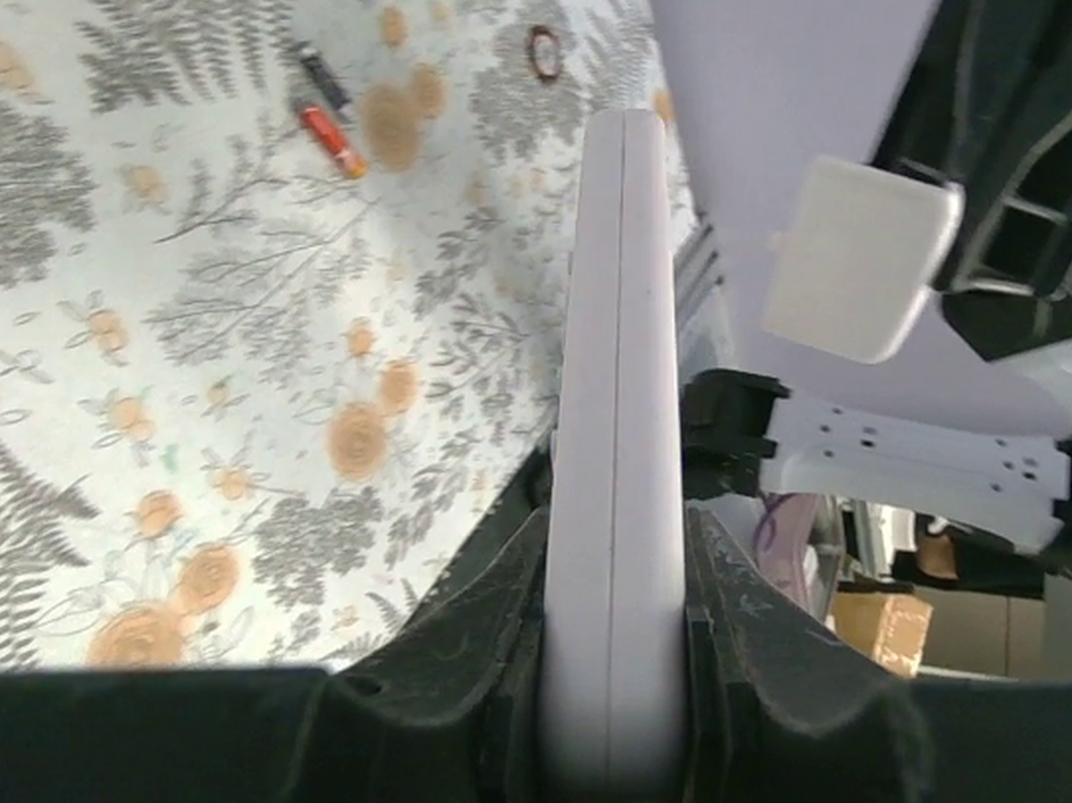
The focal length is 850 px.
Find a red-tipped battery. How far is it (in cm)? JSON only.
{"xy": [309, 111], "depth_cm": 41.0}
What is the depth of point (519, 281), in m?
0.581
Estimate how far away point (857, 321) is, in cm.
19.9
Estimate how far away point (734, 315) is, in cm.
94.3
